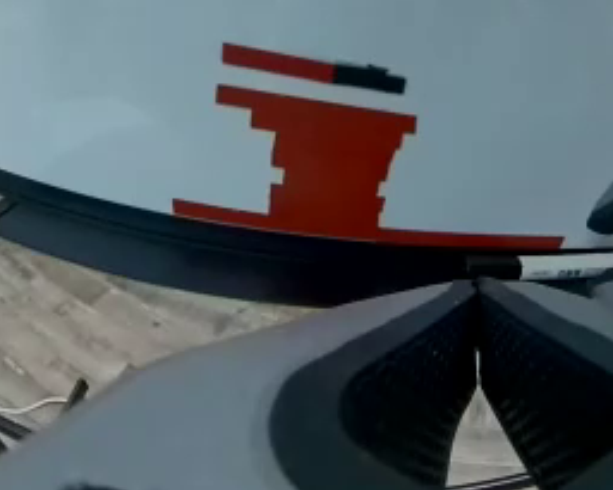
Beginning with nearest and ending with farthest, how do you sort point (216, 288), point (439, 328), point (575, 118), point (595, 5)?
1. point (439, 328)
2. point (595, 5)
3. point (575, 118)
4. point (216, 288)

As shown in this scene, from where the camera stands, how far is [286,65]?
0.561 ft

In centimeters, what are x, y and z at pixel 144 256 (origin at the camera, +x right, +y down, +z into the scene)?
(-9.5, 1.0, 23.3)

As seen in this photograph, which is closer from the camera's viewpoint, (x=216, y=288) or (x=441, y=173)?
(x=441, y=173)

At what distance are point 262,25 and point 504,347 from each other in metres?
0.17

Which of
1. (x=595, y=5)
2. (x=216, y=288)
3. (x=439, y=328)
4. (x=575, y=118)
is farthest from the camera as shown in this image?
(x=216, y=288)

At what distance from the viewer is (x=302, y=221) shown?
223 millimetres

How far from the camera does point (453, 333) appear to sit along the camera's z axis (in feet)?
0.32

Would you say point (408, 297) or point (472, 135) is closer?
point (408, 297)

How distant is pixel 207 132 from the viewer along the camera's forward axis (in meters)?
0.20

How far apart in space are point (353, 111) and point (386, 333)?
12.7cm

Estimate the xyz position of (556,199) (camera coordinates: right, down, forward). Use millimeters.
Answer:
(154, -19, 195)

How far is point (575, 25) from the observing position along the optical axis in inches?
5.05

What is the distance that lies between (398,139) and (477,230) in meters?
0.08

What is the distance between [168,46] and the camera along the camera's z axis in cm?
17.5

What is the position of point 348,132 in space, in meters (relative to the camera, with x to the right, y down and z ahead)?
(0.020, -0.057, 0.187)

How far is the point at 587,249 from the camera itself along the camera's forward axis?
21.7cm

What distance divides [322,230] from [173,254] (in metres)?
0.09

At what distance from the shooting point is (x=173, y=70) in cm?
18.2

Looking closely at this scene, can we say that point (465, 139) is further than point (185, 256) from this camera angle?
No

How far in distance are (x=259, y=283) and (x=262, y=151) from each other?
7.6cm

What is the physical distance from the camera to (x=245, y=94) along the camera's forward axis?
183 mm

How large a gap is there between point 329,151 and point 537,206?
0.14 meters
